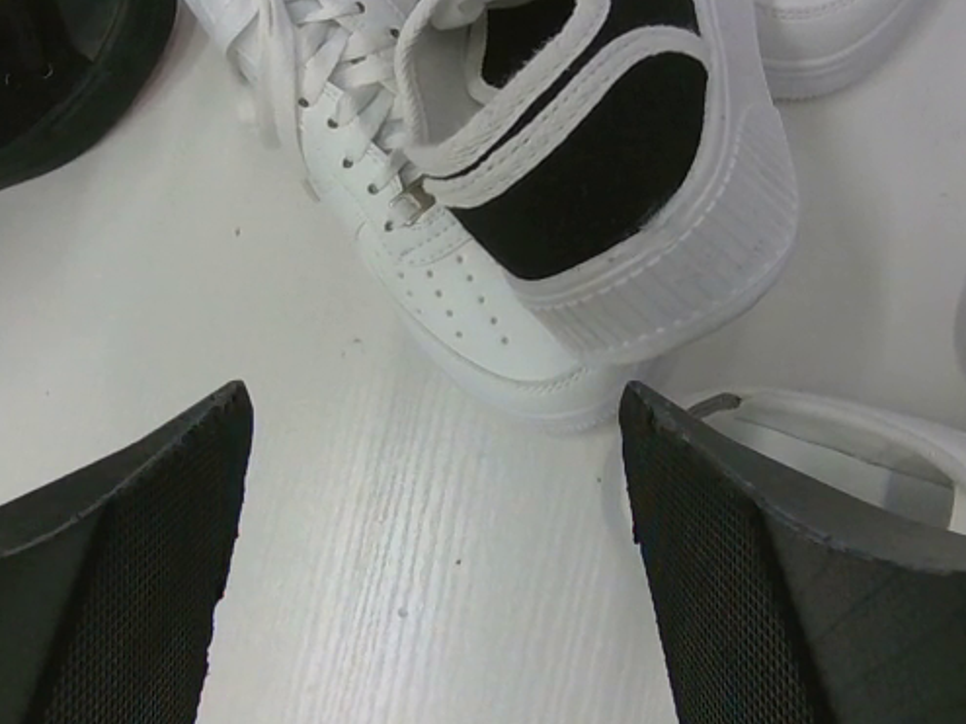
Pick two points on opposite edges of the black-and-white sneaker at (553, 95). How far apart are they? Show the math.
Actual span: about 10.0 cm
Endpoints: (407, 122), (760, 59)
Span in the image = sqrt((760 - 407)^2 + (122 - 59)^2) = 359 px
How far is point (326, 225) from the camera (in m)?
0.342
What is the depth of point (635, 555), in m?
0.267
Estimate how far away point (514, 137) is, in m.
0.165
